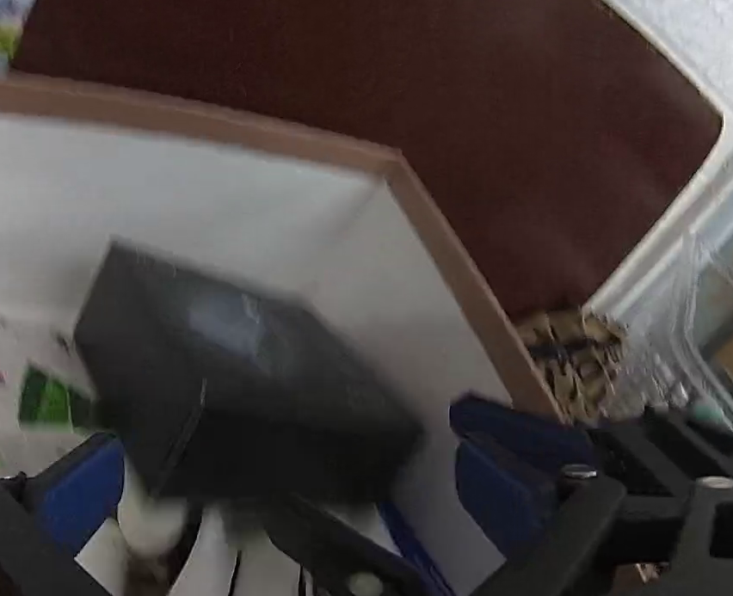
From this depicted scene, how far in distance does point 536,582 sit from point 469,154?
0.891 ft

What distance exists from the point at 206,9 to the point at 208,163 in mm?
62

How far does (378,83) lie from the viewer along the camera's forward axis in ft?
0.840

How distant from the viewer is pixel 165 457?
17.3cm

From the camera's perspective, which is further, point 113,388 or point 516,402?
point 516,402

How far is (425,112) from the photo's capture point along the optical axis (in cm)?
28.1

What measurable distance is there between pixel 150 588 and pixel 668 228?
0.643m

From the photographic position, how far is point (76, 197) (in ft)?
0.707

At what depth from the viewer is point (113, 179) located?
0.219 m

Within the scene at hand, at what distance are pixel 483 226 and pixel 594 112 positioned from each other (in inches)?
3.77

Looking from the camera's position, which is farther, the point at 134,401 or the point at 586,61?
the point at 586,61

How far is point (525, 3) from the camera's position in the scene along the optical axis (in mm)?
259

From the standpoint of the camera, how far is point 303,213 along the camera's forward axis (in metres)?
0.276

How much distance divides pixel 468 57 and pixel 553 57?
0.055 meters

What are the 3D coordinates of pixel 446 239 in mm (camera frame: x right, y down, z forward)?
(33, -24, 259)

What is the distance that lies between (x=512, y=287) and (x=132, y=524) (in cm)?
33.4

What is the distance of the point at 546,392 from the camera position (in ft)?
0.728

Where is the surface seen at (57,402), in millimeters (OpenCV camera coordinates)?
(-101, 35, 190)

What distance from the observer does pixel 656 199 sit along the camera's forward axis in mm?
463

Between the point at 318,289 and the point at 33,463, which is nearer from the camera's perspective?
the point at 33,463

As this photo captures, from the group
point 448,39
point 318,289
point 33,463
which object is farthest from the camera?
point 318,289

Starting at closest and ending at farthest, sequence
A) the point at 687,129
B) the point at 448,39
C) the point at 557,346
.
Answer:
the point at 448,39 → the point at 687,129 → the point at 557,346

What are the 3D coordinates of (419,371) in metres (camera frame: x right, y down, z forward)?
(0.022, 0.030, 0.260)
